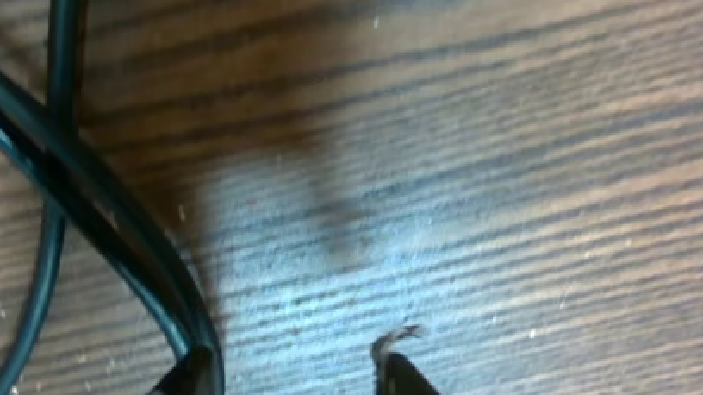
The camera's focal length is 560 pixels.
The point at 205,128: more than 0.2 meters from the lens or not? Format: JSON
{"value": false}

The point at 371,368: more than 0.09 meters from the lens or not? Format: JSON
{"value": true}

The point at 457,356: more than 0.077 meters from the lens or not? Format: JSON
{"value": true}

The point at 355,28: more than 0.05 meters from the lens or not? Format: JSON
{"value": true}

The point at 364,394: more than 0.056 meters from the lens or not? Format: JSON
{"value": true}

